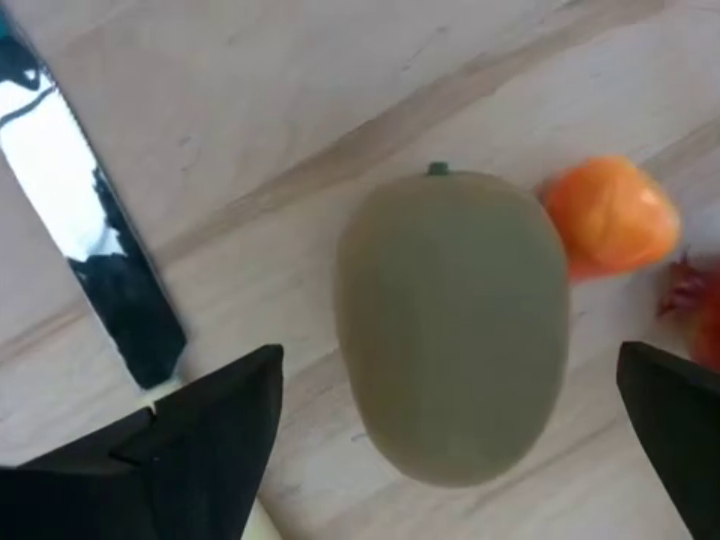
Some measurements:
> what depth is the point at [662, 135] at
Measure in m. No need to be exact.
0.13 metres
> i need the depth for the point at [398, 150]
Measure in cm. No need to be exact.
12 centimetres
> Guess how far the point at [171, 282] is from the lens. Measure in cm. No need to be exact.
13 centimetres
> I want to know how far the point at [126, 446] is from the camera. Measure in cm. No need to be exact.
6 centimetres
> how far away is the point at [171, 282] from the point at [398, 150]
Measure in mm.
66 millimetres
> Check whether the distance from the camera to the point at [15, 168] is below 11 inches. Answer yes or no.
yes
